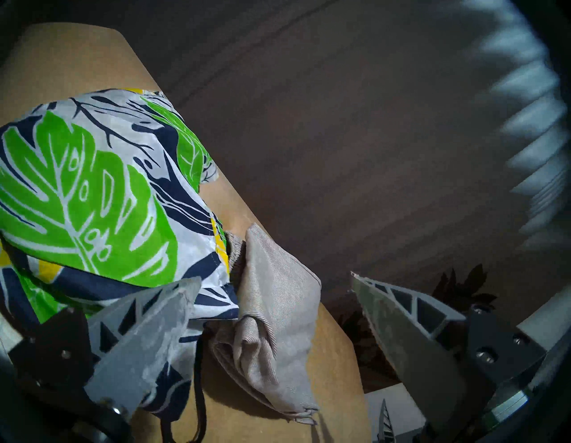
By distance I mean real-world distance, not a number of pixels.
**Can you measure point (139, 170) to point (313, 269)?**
121.6 cm

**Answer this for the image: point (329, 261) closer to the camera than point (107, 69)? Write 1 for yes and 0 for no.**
0

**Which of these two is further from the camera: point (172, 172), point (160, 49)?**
Point (160, 49)

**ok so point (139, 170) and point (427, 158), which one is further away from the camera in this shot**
Point (427, 158)

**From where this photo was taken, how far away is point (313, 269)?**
129.0 cm

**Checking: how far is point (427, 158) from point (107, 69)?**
119.6 cm

